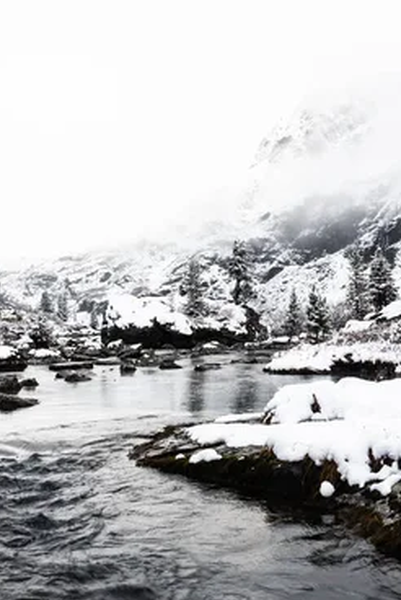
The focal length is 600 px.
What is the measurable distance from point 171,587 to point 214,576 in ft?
2.06

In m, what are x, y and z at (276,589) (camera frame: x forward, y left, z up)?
(7.82, -0.96, -3.56)

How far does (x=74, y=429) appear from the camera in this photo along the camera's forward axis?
2032 cm

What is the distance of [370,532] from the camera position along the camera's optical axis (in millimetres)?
9280

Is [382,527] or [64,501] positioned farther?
[64,501]

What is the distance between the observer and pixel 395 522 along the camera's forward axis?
356 inches

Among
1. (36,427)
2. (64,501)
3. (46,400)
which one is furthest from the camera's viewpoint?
(46,400)

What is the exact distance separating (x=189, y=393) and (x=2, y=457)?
49.7 feet

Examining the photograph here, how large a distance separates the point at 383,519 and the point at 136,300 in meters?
71.2

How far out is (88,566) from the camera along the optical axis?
28.8 ft

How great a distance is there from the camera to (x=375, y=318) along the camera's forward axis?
6072 centimetres

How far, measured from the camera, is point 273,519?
1052 cm

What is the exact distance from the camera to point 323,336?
74.3 m

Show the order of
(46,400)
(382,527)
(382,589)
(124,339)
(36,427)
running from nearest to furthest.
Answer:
(382,589) < (382,527) < (36,427) < (46,400) < (124,339)

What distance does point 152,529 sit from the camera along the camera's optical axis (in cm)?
1025

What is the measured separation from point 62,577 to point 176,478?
502 centimetres

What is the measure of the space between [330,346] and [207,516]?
38.8 meters

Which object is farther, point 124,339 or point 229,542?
point 124,339

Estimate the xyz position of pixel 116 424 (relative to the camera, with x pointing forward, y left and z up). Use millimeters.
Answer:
(21199, 2833, -4202)

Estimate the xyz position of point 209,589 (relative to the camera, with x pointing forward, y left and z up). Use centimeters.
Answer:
(791, -13, -358)

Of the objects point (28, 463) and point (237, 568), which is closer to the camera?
point (237, 568)

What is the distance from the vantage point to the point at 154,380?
37276 mm

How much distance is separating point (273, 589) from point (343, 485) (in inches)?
139
